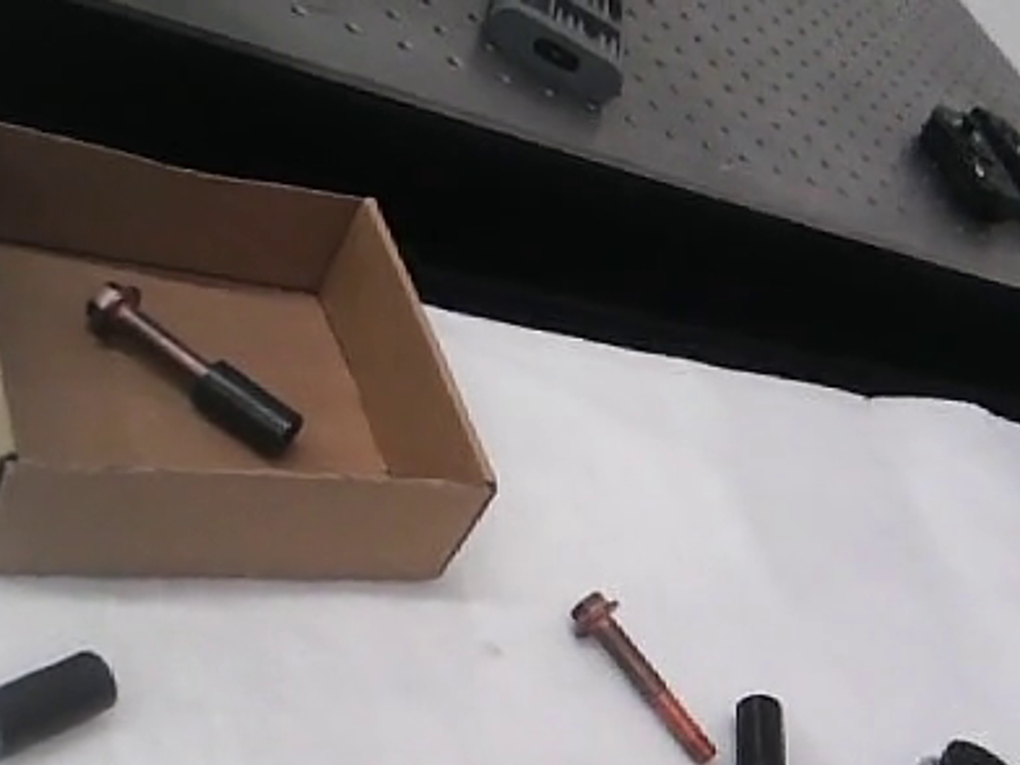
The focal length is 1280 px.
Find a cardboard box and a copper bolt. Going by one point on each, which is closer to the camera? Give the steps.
Cardboard box: pixel (402, 493), depth ≈ 40.0 cm
Copper bolt: pixel (591, 617), depth ≈ 45.9 cm
Depths: 40.0 < 45.9
Closer: cardboard box
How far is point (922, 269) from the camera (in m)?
0.734
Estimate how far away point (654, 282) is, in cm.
66.8
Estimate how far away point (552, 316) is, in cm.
62.1
